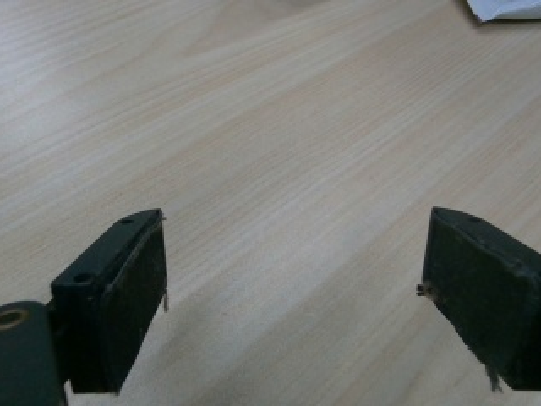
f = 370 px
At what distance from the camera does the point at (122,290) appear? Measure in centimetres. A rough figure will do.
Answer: 7 centimetres from the camera.
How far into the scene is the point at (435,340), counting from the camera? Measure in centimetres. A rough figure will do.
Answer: Around 12 centimetres.
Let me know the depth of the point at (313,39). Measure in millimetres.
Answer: Approximately 204 millimetres.
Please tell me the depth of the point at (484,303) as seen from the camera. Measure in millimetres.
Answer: Close to 73 millimetres.
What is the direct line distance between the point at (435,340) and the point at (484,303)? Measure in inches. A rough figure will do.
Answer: They're about 2 inches apart.
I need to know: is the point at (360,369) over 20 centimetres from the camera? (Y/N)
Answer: N
